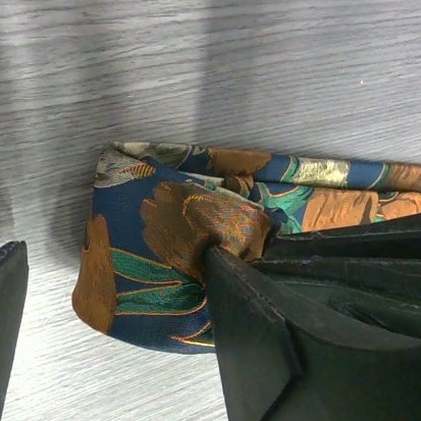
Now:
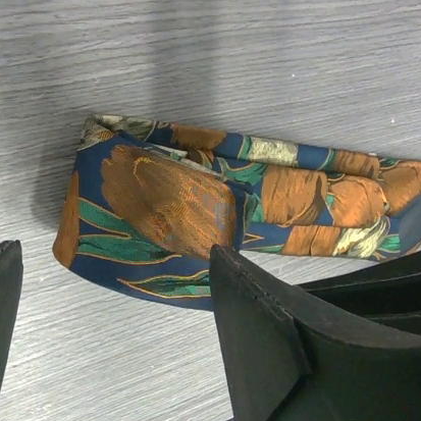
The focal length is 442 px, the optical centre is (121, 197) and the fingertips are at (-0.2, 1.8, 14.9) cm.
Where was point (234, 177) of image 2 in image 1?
[275, 204]
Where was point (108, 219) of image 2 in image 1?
[155, 271]
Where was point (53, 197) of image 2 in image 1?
[70, 229]
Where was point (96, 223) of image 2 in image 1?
[139, 278]
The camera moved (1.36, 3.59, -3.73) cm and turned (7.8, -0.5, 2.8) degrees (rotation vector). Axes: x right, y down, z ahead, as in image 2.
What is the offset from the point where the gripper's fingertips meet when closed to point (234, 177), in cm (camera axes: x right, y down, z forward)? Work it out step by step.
Same point in image 1: (275, 204)
Lens distortion: small
Without the rotation = (275, 204) rotated by (-7.8, 0.5, -2.8) degrees = (283, 257)
Disparity in y = 257 - 177 = 80 px
Pixels from centre = 257 - 197 = 60 px
Depth = (focal length * move down - pixels from centre * move ahead) / disparity = (442 * 3.59 - 60 * (-3.73)) / 80 = (1586.78 - (-223.8)) / 80 = 1810.58 / 80 = 22.6 cm
Right of the camera = (x - centre x) * depth / focal length = (234 - 121) * 22.6 / 442 = 5.8 cm
Down from the camera = (y - centre y) * depth / focal length = (177 - 197) * 22.6 / 442 = -1.0 cm
From the fingertips = (right, down, depth) - fingertips = (5.8, -1.0, 22.6) - (-0.2, 1.8, 14.9) = (6.0, -2.8, 7.7) cm
Between the fingers? no
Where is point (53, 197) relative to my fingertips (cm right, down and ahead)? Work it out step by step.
Same point in image 1: (70, 229)
Lens distortion: small
Without the rotation = (70, 229) rotated by (-7.8, 0.5, -2.8) degrees = (76, 293)
Disparity in y = 293 - 197 = 96 px
Pixels from centre = 293 - 197 = 96 px
Depth = (focal length * move down - pixels from centre * move ahead) / disparity = (442 * 3.59 - 96 * (-3.73)) / 96 = (1586.78 - (-358.08)) / 96 = 1944.86 / 96 = 20.3 cm
Right of the camera = (x - centre x) * depth / focal length = (53 - 121) * 20.3 / 442 = -3.1 cm
Down from the camera = (y - centre y) * depth / focal length = (197 - 197) * 20.3 / 442 = 0.0 cm
From the fingertips = (right, down, depth) - fingertips = (-3.1, 0.0, 20.3) - (-0.2, 1.8, 14.9) = (-2.9, -1.8, 5.4) cm
Between the fingers? no
